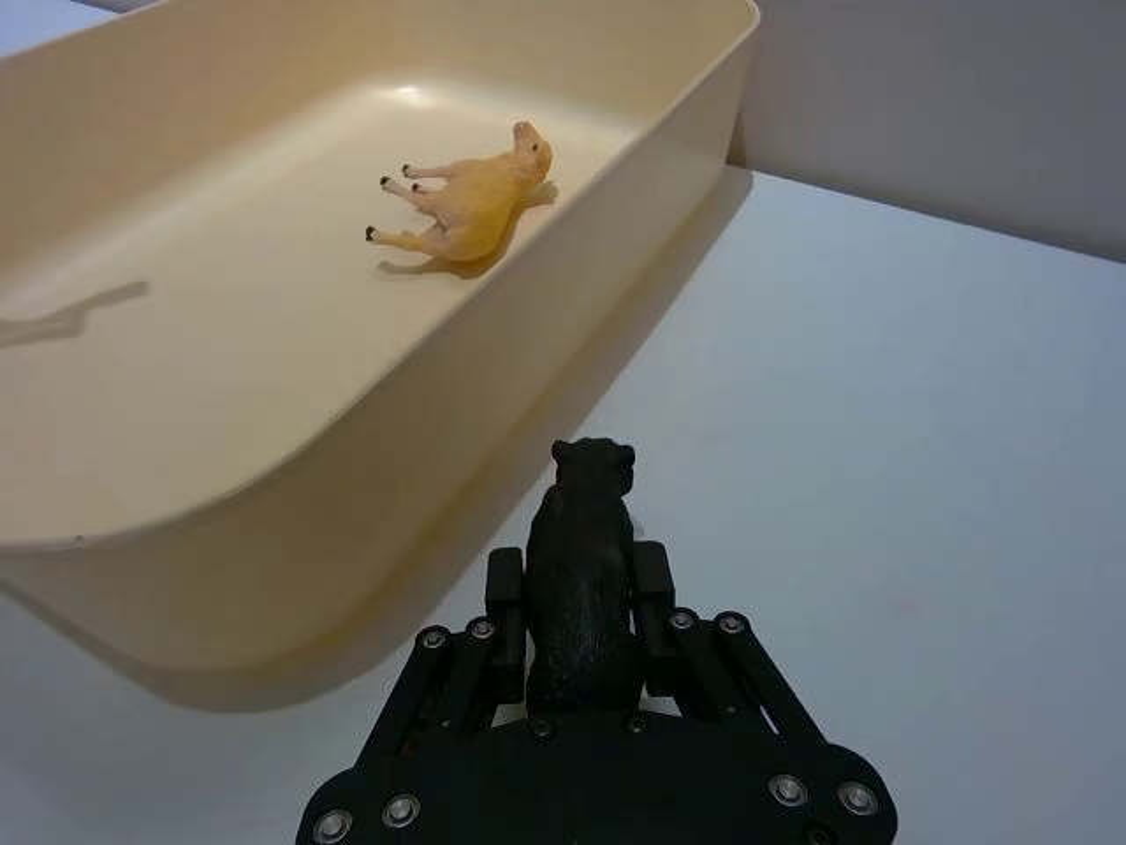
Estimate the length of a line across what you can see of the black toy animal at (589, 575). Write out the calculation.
Real size ≈ 2.4 cm
Edges: (526, 577), (631, 574)
Size in the image = √((631 - 526)² + (577 - 574)²) = 105 px
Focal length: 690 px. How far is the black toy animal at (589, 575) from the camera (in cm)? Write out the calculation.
Distance = focal length · real size / size in the image = 690 · 2.4 / 105 = 15.8 cm
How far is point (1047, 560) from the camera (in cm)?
21.1
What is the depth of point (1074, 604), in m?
0.20
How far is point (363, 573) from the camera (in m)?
0.18
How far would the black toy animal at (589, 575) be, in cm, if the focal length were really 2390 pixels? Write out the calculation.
Distance = focal length · real size / size in the image = 2390 · 2.4 / 105 = 54.6 cm
